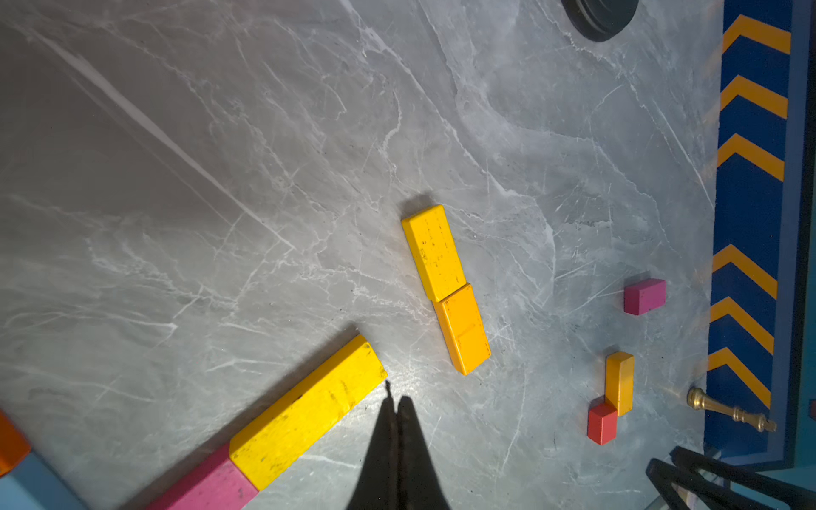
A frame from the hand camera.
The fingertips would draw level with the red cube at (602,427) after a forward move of 5.3 in.
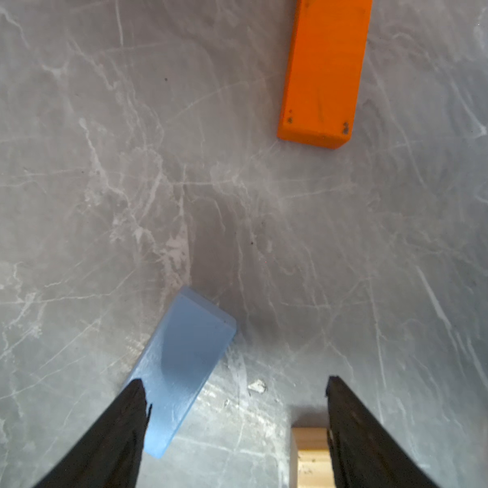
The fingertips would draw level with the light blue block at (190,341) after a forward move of 0.7 in.
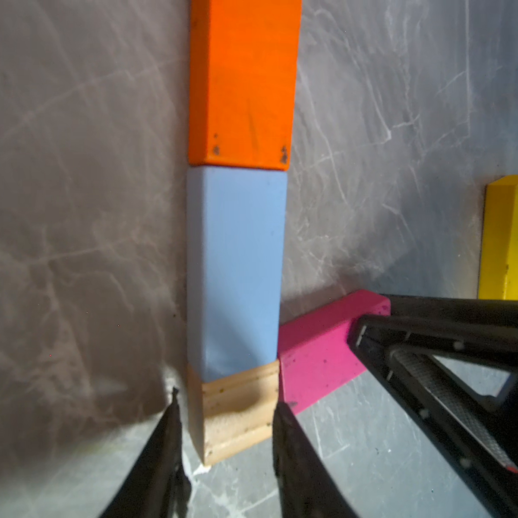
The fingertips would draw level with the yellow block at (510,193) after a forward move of 4.1 in.
